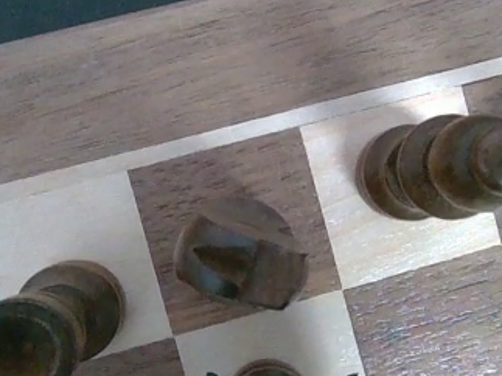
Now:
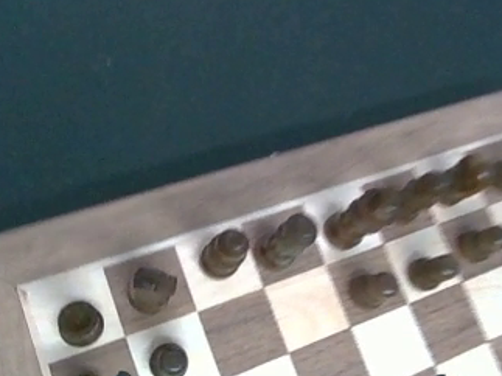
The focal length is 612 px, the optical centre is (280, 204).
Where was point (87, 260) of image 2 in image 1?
[91, 151]
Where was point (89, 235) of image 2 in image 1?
[97, 89]
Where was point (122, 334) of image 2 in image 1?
[166, 330]
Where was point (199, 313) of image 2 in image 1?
[347, 293]
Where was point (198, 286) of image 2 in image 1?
[348, 231]
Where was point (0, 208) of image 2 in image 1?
out of view
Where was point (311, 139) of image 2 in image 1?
out of view
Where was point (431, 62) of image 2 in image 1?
out of view
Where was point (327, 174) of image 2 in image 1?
out of view
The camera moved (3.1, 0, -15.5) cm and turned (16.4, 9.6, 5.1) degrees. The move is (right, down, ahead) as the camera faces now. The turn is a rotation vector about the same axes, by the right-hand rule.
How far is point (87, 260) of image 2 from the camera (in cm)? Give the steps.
Match in image 1: (91, 151)
Lens distortion: small
Without the rotation = (91, 151) rotated by (-16.4, -9.6, -5.1) degrees = (-31, 354)
Parallax in x = -31 - 87 = -118 px
Pixels from centre = -31 - 280 = -311 px
Depth = (focal length * move right - pixels from centre * move ahead) / parallax = (612 * 3.1 - (-311) * (-15.5)) / (-118) = (1897.2 - 4820.5) / (-118) = -2923.3 / (-118) = 24.8 cm
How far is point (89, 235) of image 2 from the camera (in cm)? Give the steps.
Match in image 1: (97, 89)
Lens distortion: small
Without the rotation = (97, 89) rotated by (-16.4, -9.6, -5.1) degrees = (-22, 287)
Parallax in x = -22 - 89 = -111 px
Pixels from centre = -22 - 280 = -302 px
Depth = (focal length * move right - pixels from centre * move ahead) / parallax = (612 * 3.1 - (-302) * (-15.5)) / (-111) = (1897.2 - 4681) / (-111) = -2783.8 / (-111) = 25.1 cm
